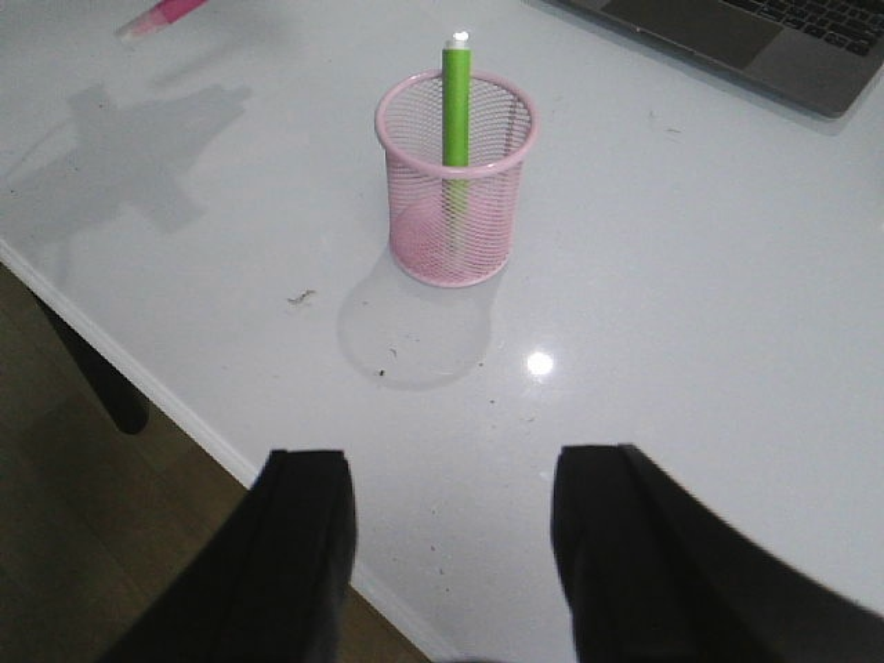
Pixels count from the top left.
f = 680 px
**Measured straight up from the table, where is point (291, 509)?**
24.2 cm.

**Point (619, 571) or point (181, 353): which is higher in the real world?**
Point (619, 571).

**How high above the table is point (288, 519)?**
24.3 cm.

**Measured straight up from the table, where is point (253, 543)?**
24.7 cm.

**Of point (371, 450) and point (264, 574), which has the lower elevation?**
Point (371, 450).

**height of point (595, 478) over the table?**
23.8 cm.

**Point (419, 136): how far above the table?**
6.5 cm.

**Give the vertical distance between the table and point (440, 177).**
9.5 cm.

